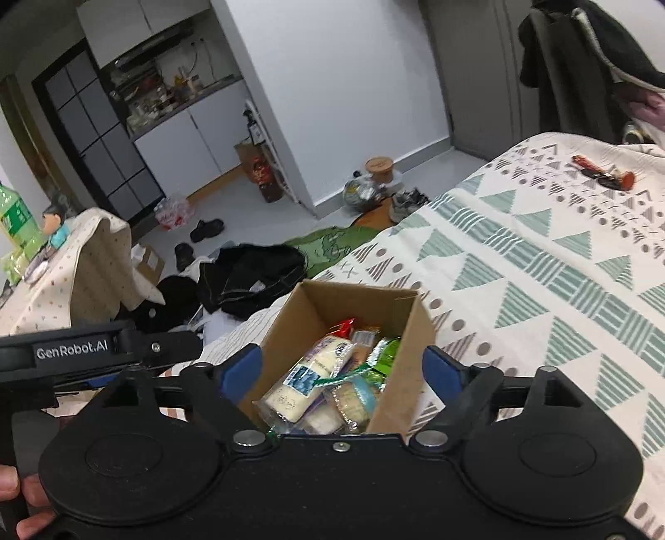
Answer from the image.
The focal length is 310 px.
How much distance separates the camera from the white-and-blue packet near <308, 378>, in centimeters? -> 30.6 centimeters
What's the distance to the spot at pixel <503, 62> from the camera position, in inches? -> 38.2 inches
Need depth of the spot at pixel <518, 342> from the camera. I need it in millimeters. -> 312 millimeters
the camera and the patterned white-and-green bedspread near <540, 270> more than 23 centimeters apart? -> yes
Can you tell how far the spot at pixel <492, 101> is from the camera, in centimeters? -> 118.3 centimeters
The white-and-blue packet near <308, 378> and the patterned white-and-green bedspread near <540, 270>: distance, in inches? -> 13.3 inches
